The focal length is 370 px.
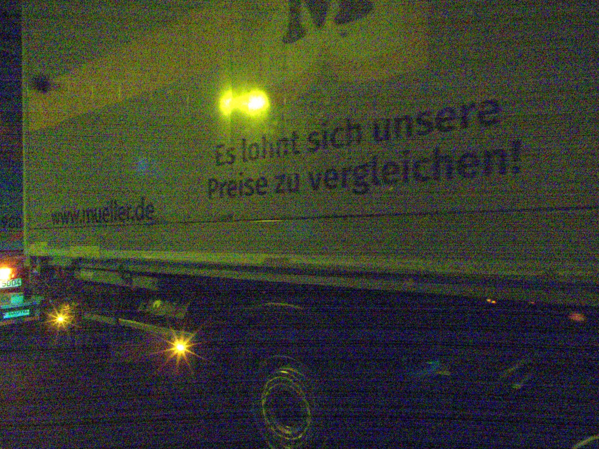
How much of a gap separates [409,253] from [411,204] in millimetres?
206

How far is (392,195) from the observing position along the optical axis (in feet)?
5.31

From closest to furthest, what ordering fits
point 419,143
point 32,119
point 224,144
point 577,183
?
point 577,183
point 419,143
point 224,144
point 32,119

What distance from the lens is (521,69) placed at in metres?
1.25

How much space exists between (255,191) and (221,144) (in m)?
0.40

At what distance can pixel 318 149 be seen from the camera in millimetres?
1868

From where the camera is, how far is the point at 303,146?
1.99m

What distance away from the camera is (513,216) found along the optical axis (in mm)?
1319

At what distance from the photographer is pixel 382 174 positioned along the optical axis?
1.70 metres

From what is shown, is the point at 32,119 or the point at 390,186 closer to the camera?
the point at 390,186

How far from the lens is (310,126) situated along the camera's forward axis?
1993mm

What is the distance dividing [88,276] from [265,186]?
2176mm

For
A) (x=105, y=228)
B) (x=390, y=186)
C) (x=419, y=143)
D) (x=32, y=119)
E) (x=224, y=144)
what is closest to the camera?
(x=419, y=143)

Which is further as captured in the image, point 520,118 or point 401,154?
point 401,154

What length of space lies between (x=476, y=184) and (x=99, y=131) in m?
2.95

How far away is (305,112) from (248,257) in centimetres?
83

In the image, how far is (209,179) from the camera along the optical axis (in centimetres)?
227

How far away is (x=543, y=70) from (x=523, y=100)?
10 centimetres

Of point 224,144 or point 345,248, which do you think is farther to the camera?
point 224,144

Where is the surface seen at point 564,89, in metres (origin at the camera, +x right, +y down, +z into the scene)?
(0.90, -0.44, 1.21)

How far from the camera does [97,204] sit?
314cm

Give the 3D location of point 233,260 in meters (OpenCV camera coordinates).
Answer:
(-0.38, 0.20, 2.15)

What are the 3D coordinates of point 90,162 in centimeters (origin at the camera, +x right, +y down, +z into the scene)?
(-178, -50, 325)
